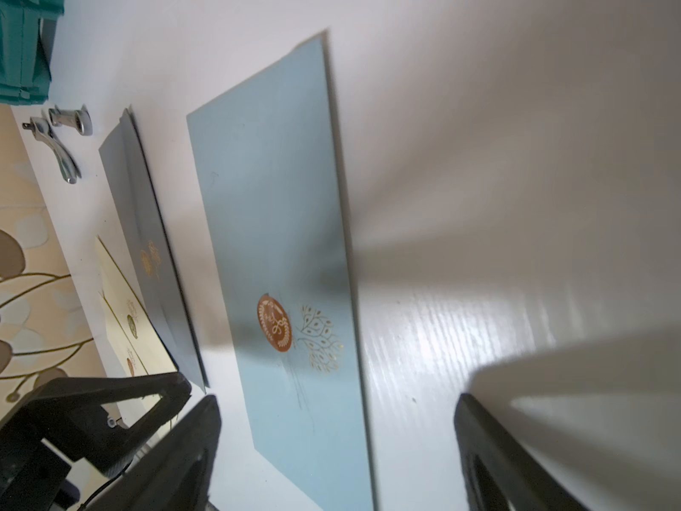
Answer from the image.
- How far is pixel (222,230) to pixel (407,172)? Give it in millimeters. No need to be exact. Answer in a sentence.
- The distance of pixel (222,230) from pixel (407,172) is about 116 millimetres.
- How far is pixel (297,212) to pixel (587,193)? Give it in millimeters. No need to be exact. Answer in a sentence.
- The distance of pixel (297,212) from pixel (587,193) is about 96 millimetres.
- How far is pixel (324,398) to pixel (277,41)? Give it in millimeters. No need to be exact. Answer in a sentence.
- The distance of pixel (324,398) from pixel (277,41) is about 151 millimetres.
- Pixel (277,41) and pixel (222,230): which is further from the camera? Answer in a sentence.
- Looking at pixel (277,41) and pixel (222,230), the one further back is pixel (222,230).
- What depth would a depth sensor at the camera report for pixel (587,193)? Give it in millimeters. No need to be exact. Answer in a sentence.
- The distance from the camera to pixel (587,193) is 69 millimetres.
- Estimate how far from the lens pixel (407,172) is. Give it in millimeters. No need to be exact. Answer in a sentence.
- Seen from the camera, pixel (407,172) lies at a depth of 92 millimetres.
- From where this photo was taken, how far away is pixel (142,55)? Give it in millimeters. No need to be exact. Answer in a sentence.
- The estimated depth of pixel (142,55) from the camera is 172 millimetres.
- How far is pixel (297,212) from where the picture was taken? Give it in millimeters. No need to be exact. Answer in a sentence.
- The range from the camera to pixel (297,212) is 125 millimetres.
